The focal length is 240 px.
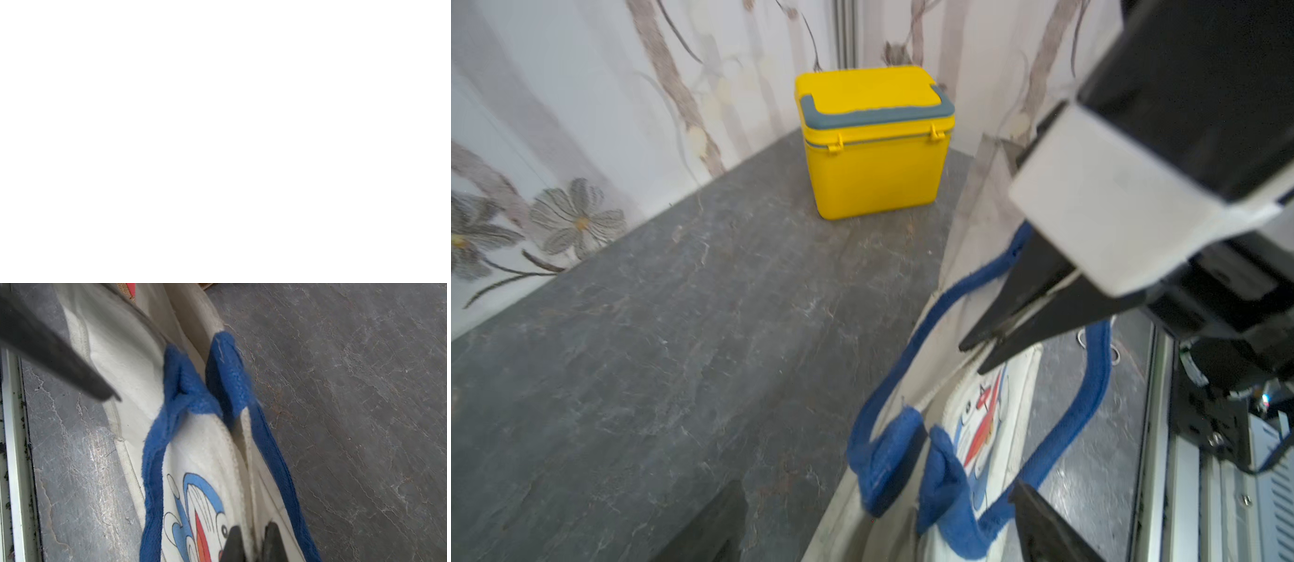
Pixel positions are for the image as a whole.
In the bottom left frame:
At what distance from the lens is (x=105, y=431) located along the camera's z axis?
0.32 metres

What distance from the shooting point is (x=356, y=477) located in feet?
0.99

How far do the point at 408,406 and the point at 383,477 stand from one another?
0.11 metres

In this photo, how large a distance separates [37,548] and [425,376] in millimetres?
538

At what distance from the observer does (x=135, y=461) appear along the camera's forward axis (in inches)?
12.15

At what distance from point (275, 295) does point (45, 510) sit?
40.5 centimetres

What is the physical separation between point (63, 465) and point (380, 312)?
1.645ft

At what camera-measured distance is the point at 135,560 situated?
28.2 cm

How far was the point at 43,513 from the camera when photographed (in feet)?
0.98

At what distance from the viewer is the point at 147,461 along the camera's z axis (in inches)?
5.00

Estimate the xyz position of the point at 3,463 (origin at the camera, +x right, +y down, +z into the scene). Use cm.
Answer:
(-25.3, 4.2, 31.8)

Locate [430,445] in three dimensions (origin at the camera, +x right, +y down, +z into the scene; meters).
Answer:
(0.286, 0.030, 0.312)

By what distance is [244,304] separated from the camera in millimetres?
375

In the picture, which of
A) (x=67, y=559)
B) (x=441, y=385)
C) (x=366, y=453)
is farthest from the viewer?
(x=441, y=385)

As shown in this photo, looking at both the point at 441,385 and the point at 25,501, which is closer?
the point at 25,501

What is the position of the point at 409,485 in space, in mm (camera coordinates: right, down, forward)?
(241, 76, 298)

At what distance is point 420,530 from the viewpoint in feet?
0.93

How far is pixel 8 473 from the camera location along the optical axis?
309 mm

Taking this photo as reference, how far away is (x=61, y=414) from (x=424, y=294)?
0.60 m

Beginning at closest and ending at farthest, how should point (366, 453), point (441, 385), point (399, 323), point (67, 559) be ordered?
point (67, 559) < point (366, 453) < point (441, 385) < point (399, 323)

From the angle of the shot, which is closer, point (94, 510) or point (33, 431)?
point (94, 510)

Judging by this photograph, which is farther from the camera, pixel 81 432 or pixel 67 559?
pixel 81 432

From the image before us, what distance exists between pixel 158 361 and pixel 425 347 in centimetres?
44.0
